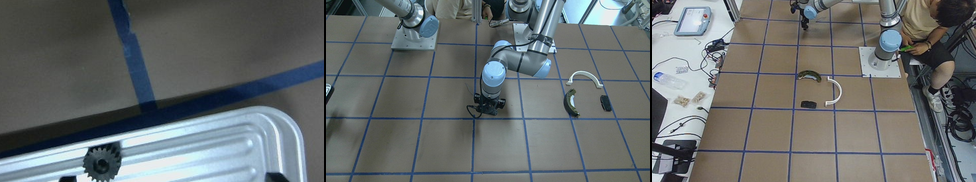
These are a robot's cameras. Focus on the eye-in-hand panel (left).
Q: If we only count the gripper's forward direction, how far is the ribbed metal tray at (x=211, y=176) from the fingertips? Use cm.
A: 3.4 cm.
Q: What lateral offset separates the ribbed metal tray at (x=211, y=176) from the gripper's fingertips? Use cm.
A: 3.0 cm right.
